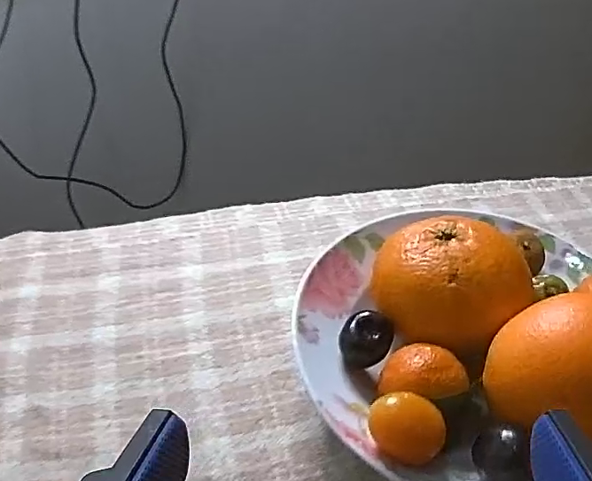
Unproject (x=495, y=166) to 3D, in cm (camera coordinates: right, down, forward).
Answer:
(28.6, -11.0, 74.6)

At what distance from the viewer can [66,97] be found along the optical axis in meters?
0.53

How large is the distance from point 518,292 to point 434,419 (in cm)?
7.4

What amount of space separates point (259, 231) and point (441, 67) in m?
0.41

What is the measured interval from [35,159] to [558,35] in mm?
669

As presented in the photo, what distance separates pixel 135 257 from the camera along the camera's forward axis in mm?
316

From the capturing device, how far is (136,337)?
0.27m

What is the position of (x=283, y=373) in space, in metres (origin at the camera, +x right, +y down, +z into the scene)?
(-0.007, 0.062, 0.252)

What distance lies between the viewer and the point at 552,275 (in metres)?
0.25

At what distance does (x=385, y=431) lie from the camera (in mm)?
179

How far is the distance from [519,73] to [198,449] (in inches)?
25.11

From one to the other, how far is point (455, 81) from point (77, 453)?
1.978ft

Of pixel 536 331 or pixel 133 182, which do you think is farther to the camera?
pixel 133 182

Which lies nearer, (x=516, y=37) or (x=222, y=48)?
(x=222, y=48)

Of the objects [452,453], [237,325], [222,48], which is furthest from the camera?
[222,48]

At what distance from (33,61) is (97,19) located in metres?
0.08

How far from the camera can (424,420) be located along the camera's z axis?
0.18m

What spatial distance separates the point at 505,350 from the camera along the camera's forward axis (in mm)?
190

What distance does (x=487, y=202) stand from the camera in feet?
1.20

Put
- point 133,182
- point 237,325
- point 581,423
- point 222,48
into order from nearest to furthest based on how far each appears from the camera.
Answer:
point 581,423
point 237,325
point 222,48
point 133,182

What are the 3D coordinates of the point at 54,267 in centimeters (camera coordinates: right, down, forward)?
(-14.7, 1.4, 30.8)

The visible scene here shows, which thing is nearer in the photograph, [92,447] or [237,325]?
[92,447]

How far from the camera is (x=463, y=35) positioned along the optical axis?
0.61m
